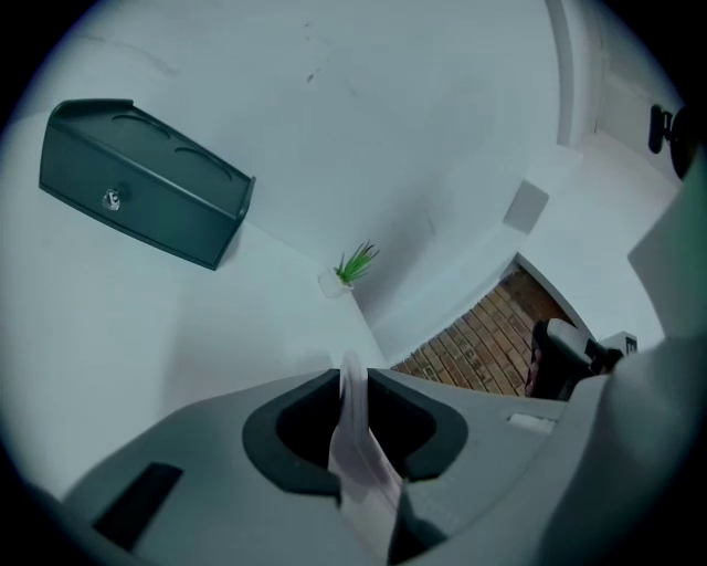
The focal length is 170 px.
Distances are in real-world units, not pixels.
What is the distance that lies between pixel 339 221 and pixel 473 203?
51.9cm

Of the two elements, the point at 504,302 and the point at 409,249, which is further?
the point at 504,302

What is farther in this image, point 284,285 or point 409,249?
point 409,249

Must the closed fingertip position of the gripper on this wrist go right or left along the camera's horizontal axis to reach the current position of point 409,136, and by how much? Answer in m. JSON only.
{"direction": "right", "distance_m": 0.113}

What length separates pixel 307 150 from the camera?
0.247 meters

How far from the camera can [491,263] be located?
68.7 centimetres

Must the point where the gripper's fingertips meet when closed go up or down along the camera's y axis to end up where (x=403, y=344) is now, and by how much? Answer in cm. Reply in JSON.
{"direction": "down", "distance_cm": 26.4}

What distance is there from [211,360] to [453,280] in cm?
91.5

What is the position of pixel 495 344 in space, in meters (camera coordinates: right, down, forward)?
(0.777, 0.324, 0.723)

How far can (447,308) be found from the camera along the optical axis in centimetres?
75.4

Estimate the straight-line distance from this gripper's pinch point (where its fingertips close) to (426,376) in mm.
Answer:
996

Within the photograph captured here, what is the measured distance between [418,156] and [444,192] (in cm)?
16.4

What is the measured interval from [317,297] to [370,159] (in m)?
0.308

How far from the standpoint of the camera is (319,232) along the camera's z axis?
384 millimetres

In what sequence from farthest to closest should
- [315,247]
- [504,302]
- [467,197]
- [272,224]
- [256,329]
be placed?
[504,302], [467,197], [315,247], [272,224], [256,329]

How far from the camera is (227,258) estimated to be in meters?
0.203

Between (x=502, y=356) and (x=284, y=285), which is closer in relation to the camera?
(x=284, y=285)

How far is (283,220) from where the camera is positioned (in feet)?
1.072

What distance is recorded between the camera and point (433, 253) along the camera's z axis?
2.088 ft

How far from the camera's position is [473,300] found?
0.837 m

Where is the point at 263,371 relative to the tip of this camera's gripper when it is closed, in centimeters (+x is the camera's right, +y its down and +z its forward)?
(-10.4, 3.9, 4.5)

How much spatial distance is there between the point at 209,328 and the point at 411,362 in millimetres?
1050

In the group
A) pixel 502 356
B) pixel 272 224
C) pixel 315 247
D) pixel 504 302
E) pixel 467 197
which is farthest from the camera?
pixel 504 302

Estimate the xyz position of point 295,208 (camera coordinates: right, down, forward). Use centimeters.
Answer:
(-11.9, -15.9, 31.8)

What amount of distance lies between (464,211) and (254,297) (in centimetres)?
69.2

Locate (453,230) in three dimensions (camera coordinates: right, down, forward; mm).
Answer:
(391, -214, 578)

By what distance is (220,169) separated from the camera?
0.174 meters
